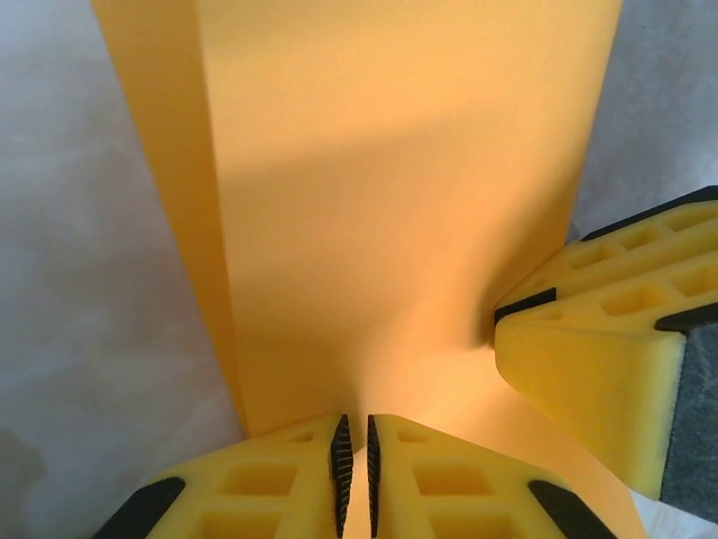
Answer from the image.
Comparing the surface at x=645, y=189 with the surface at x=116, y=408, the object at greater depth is the surface at x=645, y=189.
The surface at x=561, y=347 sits 90mm from the camera.
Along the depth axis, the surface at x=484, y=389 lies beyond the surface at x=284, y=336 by 34mm.
